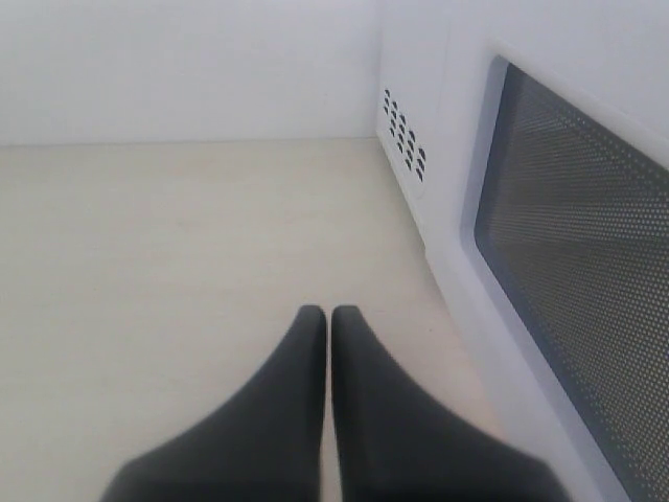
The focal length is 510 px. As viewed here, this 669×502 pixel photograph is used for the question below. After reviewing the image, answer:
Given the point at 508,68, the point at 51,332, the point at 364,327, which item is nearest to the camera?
the point at 364,327

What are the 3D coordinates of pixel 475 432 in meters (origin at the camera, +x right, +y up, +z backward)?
(0.018, -0.026, -0.065)

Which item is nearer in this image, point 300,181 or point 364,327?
point 364,327

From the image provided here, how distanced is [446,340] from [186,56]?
0.431m

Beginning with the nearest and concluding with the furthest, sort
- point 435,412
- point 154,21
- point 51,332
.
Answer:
point 435,412
point 51,332
point 154,21

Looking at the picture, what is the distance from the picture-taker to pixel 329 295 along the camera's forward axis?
41.5cm

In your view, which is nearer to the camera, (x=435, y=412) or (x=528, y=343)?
(x=435, y=412)

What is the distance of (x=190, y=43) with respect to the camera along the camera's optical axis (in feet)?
1.913

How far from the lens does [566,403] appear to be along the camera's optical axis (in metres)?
0.247

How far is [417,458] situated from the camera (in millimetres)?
57

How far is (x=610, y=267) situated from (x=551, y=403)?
8.0 centimetres

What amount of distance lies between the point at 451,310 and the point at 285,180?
0.264 metres

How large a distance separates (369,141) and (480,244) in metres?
0.361

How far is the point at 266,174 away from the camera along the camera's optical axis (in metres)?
0.596

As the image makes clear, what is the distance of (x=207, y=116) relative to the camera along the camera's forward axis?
63.6 cm

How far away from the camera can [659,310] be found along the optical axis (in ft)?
0.613

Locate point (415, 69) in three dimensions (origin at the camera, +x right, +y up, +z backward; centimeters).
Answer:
(7.4, 14.1, -45.9)

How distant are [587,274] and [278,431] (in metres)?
0.200

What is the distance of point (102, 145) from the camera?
25.61 inches

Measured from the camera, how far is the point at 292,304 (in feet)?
1.333

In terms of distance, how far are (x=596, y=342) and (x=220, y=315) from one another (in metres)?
0.264

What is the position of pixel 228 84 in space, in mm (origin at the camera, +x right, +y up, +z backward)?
(-124, 171, -615)
